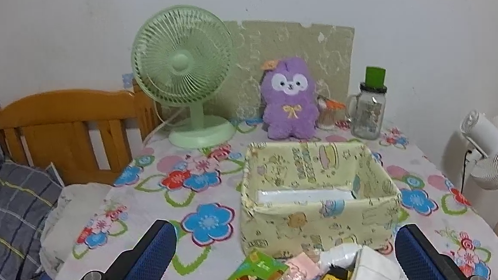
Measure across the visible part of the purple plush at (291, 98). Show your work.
True size: about 13.0 cm
Edge pixels: (264, 101), (315, 96)
Size in pixels = sqrt((315 - 264)^2 + (101 - 96)^2) = 51 px
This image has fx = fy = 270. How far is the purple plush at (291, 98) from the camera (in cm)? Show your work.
Distance from the camera = focal length * true size / size in pixels = 270 * 13.0 / 51 = 68.8 cm
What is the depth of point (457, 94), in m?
0.793
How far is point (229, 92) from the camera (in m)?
0.737
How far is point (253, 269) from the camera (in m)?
0.276
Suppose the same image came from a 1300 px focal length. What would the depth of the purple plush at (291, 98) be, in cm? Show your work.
Distance from the camera = focal length * true size / size in pixels = 1300 * 13.0 / 51 = 331.4 cm
